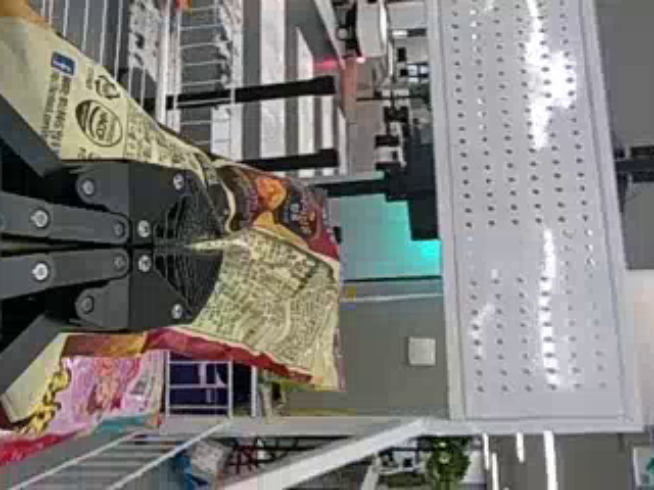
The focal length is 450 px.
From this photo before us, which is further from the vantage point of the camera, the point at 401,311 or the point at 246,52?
the point at 246,52

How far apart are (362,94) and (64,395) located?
303.37 inches

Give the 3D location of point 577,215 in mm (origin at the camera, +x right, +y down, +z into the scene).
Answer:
(274, -32, 459)

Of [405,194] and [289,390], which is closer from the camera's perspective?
[405,194]

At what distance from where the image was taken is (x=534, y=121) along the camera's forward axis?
48.7cm

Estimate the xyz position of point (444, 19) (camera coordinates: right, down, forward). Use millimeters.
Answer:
(144, -276, 527)

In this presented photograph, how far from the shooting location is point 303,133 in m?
4.67

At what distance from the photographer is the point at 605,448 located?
2685 millimetres

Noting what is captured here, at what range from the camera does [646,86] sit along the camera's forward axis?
2692 millimetres

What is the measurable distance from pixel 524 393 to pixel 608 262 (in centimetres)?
16.6

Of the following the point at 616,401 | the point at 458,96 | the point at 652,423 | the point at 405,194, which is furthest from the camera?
the point at 652,423

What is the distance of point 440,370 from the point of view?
2049mm

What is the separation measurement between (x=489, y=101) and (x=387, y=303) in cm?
172.7

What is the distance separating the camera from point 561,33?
0.51m

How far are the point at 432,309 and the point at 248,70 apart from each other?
222.1 centimetres

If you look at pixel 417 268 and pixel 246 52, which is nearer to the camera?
pixel 417 268

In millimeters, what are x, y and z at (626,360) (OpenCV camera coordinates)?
(306, 119, 424)

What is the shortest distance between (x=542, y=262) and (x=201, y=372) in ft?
5.16

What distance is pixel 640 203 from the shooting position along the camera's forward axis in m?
2.62

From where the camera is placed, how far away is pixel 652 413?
180.0cm

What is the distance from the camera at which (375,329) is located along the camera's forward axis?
215.9 cm

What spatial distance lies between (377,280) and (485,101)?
1744mm

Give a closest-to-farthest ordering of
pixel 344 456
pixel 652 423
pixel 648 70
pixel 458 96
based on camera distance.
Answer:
pixel 344 456 < pixel 458 96 < pixel 652 423 < pixel 648 70
